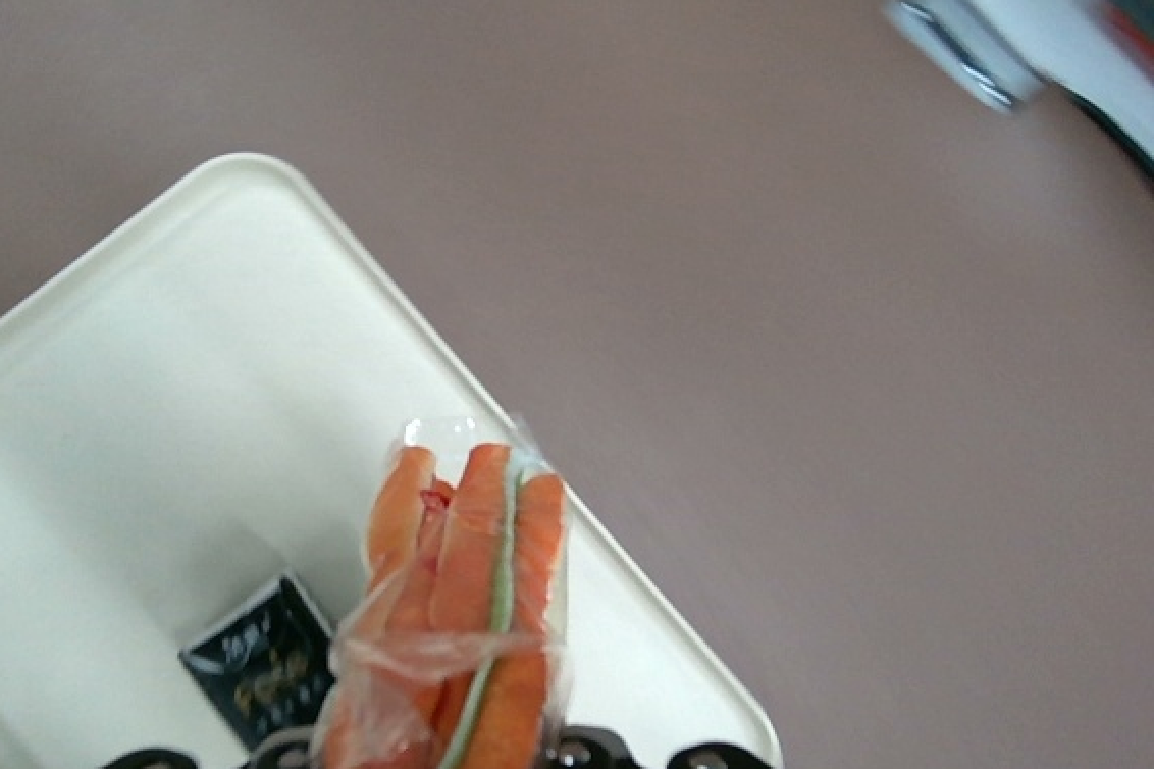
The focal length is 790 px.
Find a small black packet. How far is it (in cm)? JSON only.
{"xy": [259, 659], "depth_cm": 31.9}
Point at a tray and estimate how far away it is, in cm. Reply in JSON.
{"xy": [115, 457], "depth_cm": 34.7}
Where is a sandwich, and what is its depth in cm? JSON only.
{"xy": [451, 643], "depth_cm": 11.7}
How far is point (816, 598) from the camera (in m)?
0.364
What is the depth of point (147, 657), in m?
0.339
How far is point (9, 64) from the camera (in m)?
0.366
